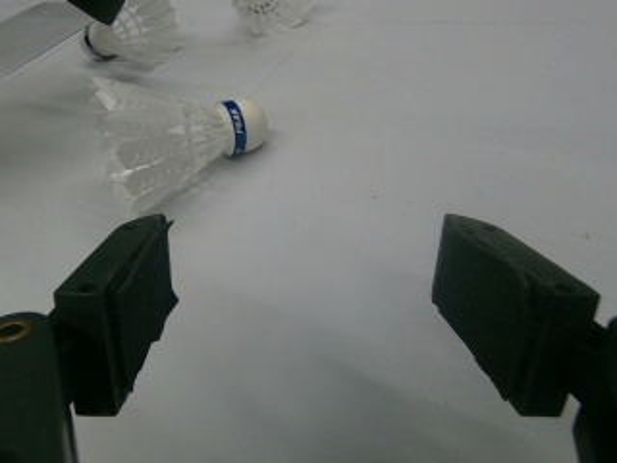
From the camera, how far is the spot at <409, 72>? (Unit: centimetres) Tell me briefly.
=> Roughly 24.6 centimetres.
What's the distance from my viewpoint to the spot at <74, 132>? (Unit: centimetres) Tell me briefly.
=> 24.9 centimetres.
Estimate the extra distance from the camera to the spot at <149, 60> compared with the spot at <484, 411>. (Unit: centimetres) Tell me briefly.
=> Around 19.4 centimetres deeper.
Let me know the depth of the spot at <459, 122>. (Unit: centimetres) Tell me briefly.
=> 20.7 centimetres, roughly.
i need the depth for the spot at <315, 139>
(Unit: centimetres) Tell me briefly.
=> About 21.1 centimetres.
